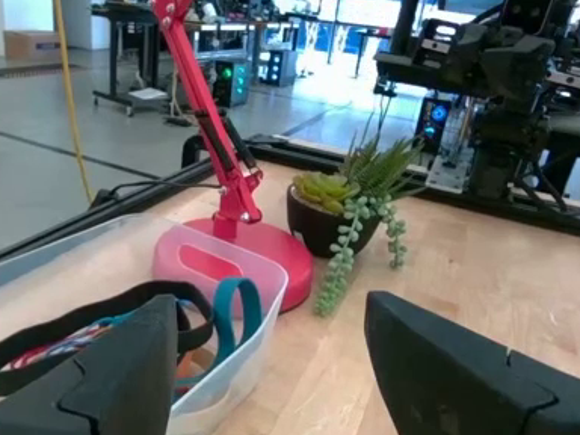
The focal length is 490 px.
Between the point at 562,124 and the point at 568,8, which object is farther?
the point at 562,124

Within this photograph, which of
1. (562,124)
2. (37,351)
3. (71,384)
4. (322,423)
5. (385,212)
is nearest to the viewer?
(71,384)

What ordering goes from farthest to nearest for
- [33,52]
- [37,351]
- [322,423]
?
[33,52], [322,423], [37,351]

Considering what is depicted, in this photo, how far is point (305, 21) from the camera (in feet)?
15.620

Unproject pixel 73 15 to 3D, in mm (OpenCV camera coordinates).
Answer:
(-2502, -2335, 5364)

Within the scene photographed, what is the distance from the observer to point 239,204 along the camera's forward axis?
44.4 cm

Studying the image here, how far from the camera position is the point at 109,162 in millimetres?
3158

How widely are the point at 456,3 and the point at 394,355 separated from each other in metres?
1.306

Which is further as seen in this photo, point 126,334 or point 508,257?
point 508,257

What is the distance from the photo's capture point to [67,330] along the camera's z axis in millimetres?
301

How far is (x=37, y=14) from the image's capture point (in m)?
5.449

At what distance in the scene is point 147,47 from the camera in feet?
15.647

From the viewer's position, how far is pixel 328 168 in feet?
2.595

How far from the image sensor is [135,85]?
16.222 feet

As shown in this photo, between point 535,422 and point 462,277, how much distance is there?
50.5 cm

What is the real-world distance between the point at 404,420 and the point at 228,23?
498.0cm

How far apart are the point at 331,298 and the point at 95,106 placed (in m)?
4.655

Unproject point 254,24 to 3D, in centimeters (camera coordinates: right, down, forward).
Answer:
(-35.4, -184.4, 469.4)

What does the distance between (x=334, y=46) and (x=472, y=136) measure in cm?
431.4

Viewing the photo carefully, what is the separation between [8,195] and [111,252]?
243.2 centimetres

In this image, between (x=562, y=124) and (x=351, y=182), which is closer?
(x=351, y=182)

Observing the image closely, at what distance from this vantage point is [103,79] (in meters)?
5.186

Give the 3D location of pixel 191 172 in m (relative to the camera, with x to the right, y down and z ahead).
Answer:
(-0.138, -0.061, 0.664)
